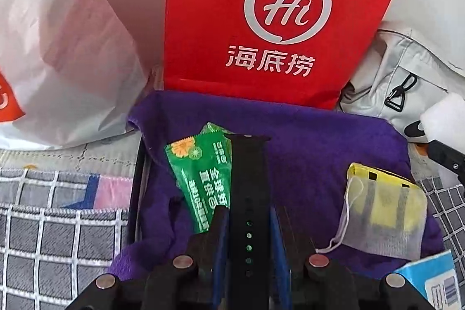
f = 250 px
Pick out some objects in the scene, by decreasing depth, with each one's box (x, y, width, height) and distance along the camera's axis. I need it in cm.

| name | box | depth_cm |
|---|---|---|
| purple towel | [110, 91, 334, 188] | 30.6 |
| green snack packet | [165, 131, 66, 102] | 21.7 |

